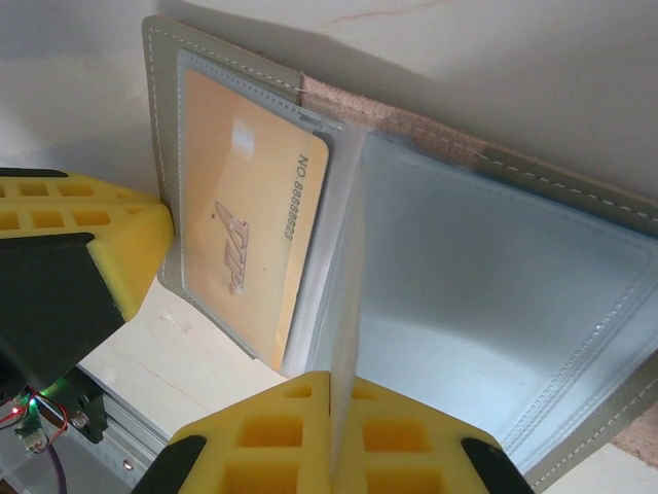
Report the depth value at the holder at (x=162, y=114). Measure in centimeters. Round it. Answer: It's 13 centimeters away.
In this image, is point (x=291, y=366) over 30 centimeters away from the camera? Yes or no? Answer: no
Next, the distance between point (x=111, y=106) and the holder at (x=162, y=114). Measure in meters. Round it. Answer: I get 0.03 meters.
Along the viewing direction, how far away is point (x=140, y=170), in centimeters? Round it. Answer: Around 16 centimeters.
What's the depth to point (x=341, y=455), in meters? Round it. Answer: Roughly 0.06 meters.
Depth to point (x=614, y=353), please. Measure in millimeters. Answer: Roughly 92 millimeters from the viewpoint.
